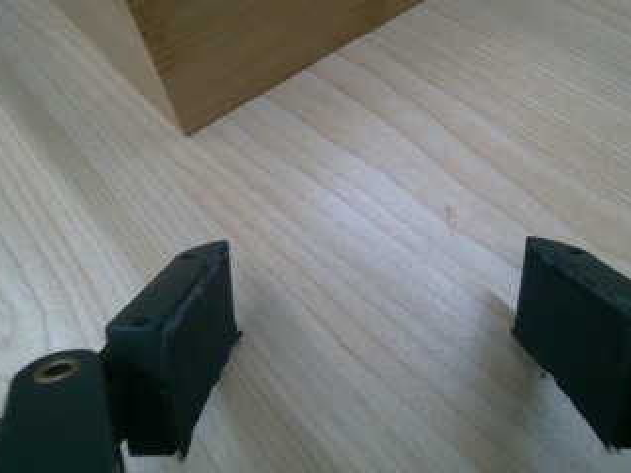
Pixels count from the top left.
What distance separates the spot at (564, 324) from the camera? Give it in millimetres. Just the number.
71

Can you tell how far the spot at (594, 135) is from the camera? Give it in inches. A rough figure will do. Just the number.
5

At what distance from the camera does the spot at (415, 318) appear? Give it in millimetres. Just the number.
104

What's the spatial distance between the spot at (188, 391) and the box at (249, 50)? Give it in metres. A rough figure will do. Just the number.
0.10

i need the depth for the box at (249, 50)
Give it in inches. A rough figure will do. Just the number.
5

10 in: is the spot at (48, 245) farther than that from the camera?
nope

